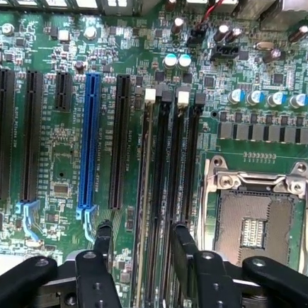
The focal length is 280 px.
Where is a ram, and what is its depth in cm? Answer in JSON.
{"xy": [146, 186], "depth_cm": 19.2}
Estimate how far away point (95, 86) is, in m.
0.185
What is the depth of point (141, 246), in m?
0.195
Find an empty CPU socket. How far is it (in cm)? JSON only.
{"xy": [255, 221], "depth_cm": 19.0}
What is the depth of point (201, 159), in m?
0.192
